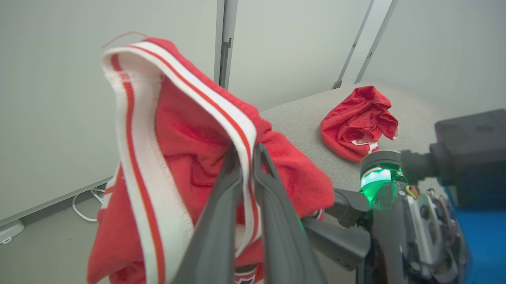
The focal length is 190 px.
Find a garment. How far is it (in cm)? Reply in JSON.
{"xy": [354, 125], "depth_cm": 43.8}
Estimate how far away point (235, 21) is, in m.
0.66
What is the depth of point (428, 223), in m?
0.11
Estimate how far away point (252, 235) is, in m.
0.10
